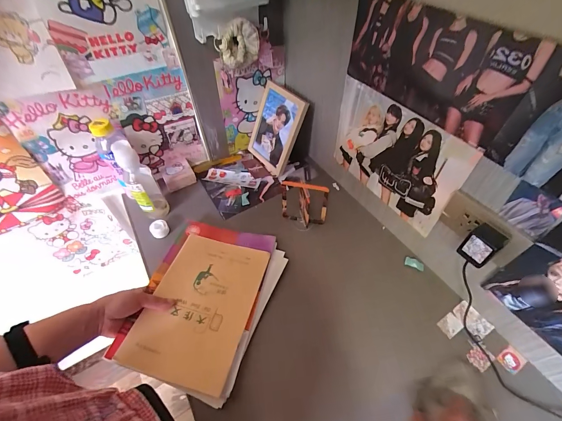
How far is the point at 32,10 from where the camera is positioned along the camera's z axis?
403 mm

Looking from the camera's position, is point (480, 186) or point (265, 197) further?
point (265, 197)

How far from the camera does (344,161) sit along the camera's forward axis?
2.146ft

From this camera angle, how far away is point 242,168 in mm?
746

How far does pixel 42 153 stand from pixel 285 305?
587mm

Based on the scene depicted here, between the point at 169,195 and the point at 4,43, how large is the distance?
380 millimetres

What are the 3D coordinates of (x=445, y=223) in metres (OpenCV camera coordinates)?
(0.284, 0.023, 0.478)

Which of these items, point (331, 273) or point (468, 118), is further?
point (331, 273)

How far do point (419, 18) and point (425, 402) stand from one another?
1.799 feet

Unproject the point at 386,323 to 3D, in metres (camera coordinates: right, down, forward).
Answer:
(0.208, 0.224, 0.545)

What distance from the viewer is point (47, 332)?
0.41 m

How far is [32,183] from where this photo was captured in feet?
1.86

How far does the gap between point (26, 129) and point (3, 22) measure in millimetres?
176

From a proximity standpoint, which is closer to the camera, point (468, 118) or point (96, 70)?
point (468, 118)

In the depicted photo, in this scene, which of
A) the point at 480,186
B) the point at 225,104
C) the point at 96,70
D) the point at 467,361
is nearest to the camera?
the point at 480,186

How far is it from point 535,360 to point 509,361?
3.6cm

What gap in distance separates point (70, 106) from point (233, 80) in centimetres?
32.0

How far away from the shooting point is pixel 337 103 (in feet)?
2.04

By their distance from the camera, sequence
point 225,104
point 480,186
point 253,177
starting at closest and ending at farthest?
1. point 480,186
2. point 225,104
3. point 253,177

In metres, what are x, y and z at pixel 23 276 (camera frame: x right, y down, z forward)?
(-0.645, 0.166, 0.690)

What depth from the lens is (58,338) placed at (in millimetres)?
409

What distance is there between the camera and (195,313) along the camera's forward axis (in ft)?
1.65

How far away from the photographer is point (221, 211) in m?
0.68
